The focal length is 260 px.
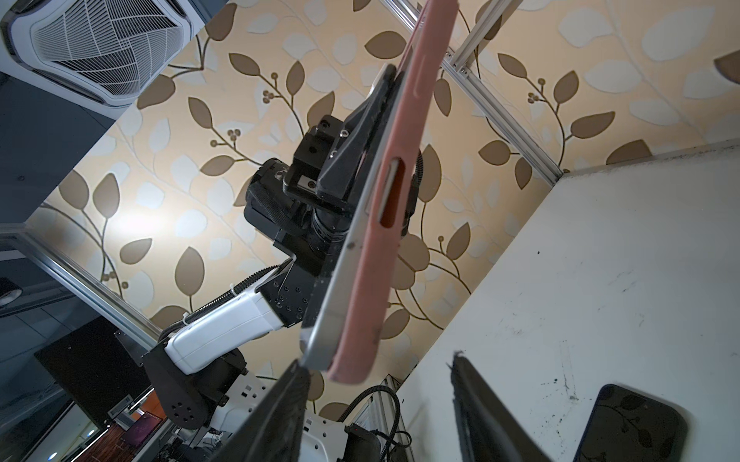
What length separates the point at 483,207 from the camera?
768 millimetres

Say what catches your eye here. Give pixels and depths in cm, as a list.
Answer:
- pink phone case [396,239]: 8.1 cm

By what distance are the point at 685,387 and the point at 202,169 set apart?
0.914 metres

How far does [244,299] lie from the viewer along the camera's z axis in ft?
1.025

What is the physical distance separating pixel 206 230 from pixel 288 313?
501 mm

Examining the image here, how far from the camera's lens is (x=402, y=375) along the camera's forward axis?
0.746 meters

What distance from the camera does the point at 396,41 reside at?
2.380 feet

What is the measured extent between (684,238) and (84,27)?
99.45 inches

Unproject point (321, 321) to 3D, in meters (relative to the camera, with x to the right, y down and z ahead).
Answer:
(-0.016, 0.025, 0.071)

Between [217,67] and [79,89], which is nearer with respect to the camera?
[217,67]

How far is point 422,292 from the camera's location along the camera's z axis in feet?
2.456

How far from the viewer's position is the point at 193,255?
2.182ft

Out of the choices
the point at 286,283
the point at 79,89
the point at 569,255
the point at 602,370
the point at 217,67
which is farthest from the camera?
the point at 79,89

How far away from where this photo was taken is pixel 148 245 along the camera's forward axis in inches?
25.60

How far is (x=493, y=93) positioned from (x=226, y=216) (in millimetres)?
788

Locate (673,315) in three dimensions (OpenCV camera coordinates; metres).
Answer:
(0.362, 0.104, 0.318)

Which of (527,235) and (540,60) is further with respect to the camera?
(527,235)

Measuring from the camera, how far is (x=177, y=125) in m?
0.651
